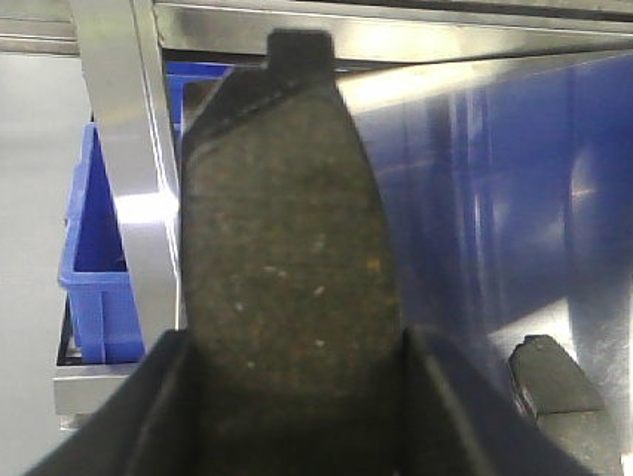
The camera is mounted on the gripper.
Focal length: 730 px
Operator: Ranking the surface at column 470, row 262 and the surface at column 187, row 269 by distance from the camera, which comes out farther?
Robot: surface at column 470, row 262
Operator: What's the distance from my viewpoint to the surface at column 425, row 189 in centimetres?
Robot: 51.0
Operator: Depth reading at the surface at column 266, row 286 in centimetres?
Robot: 10.6
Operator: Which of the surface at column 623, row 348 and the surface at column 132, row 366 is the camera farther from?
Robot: surface at column 132, row 366
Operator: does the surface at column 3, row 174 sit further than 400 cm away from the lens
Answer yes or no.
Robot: no
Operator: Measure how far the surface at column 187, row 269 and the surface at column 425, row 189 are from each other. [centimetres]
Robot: 41.5
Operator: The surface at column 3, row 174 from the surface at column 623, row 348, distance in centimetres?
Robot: 176.4
